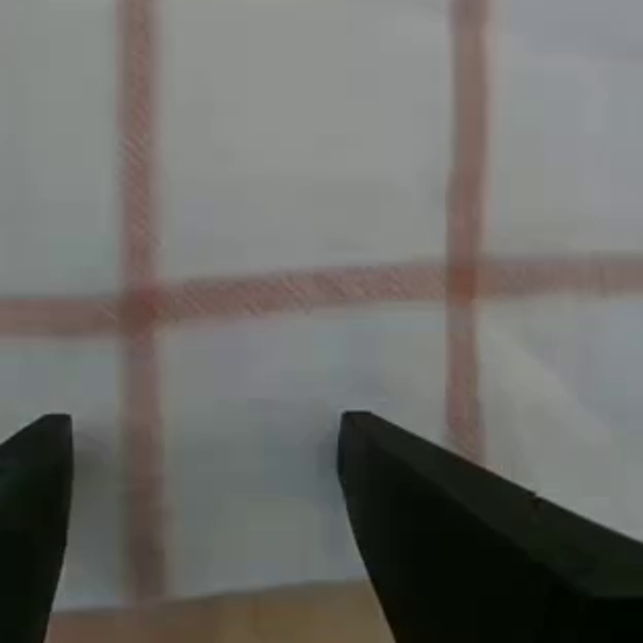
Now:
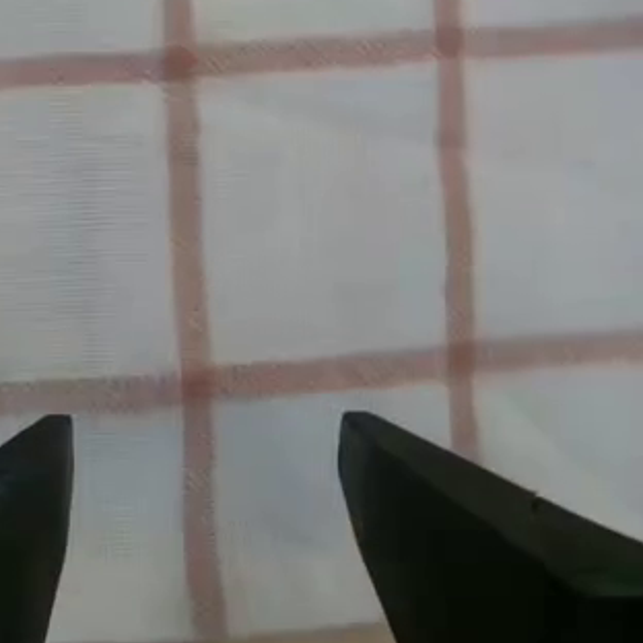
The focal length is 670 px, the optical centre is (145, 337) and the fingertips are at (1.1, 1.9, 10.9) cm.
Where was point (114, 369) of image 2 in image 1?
[44, 286]
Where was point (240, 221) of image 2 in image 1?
[199, 111]
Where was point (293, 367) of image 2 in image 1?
[260, 285]
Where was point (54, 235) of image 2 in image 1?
out of view
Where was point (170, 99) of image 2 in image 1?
out of view
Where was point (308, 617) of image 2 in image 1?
[267, 576]
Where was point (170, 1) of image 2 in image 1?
out of view
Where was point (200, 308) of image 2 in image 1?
[150, 217]
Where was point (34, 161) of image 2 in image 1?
out of view
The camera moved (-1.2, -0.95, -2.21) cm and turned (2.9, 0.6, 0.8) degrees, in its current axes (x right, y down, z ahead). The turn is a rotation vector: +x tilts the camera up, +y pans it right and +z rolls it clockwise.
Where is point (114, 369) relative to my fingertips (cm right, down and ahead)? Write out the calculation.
Same point in image 1: (44, 286)
Lens distortion: small
Corrected for the turn = (44, 286) rotated by (-2.9, -0.6, -0.8) degrees = (37, 321)
Disparity in x = 37 - 114 = -77 px
Pixels from centre = 37 - 145 = -108 px
Depth = (focal length * move right - pixels from centre * move ahead) / disparity = (670 * (-1.2) - (-108) * (-2.21)) / (-77) = (-804 - 238.68) / (-77) = -1042.68 / (-77) = 13.5 cm
Right of the camera = (x - centre x) * depth / focal length = (114 - 145) * 13.5 / 670 = -0.6 cm
Down from the camera = (y - centre y) * depth / focal length = (369 - 337) * 13.5 / 670 = 0.6 cm
Offset = (right, down, depth) - fingertips = (-0.6, 0.6, 13.5) - (1.1, 1.9, 10.9) = (-1.7, -1.3, 2.6) cm
If I closed now, would that point be between the fingertips? no
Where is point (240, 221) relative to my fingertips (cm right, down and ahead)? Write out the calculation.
Same point in image 1: (199, 111)
Lens distortion: small
Corrected for the turn = (199, 111) rotated by (-2.9, -0.6, -0.8) degrees = (188, 148)
Disparity in y = 148 - 221 = -73 px
Pixels from centre = 148 - 337 = -189 px
Depth = (focal length * move down - pixels from centre * move ahead) / disparity = (670 * (-0.95) - (-189) * (-2.21)) / (-73) = (-636.5 - 417.69) / (-73) = -1054.19 / (-73) = 14.4 cm
Right of the camera = (x - centre x) * depth / focal length = (240 - 145) * 14.4 / 670 = 2.0 cm
Down from the camera = (y - centre y) * depth / focal length = (221 - 337) * 14.4 / 670 = -2.5 cm
Offset = (right, down, depth) - fingertips = (2.0, -2.5, 14.4) - (1.1, 1.9, 10.9) = (0.9, -4.4, 3.5) cm
If I closed now, would that point be between the fingertips? no
